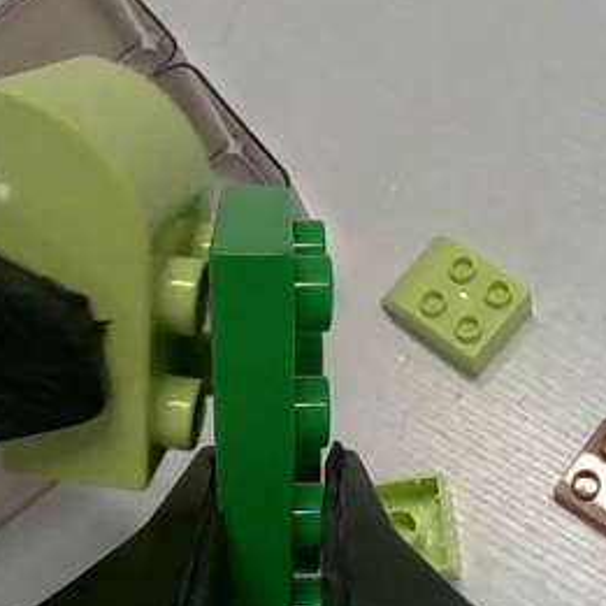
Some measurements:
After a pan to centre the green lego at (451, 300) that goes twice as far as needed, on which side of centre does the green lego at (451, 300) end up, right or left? Left
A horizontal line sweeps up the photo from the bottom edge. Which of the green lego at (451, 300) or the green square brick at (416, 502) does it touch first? The green square brick
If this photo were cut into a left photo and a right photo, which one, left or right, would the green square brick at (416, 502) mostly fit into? Right
